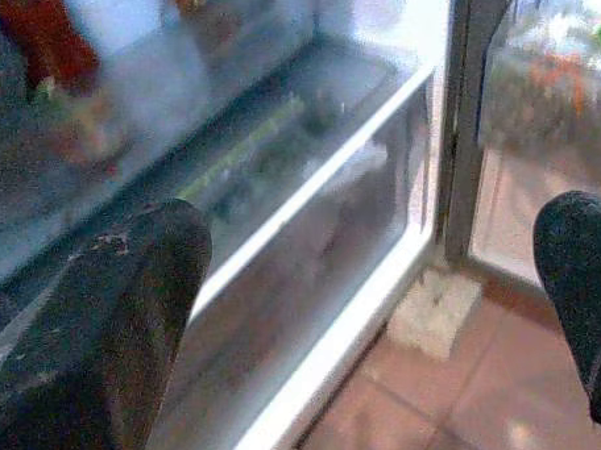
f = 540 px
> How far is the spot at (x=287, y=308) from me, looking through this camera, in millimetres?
Its depth is about 547 mm.
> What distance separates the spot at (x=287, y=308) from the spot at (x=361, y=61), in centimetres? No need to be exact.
About 27 cm apart.
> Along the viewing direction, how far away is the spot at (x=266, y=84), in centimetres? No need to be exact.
Its depth is about 55 cm.
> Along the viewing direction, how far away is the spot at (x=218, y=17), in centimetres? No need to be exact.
I'd estimate 46 cm.
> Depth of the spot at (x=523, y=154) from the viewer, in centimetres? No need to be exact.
Around 39 cm.
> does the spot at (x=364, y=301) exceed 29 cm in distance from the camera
yes
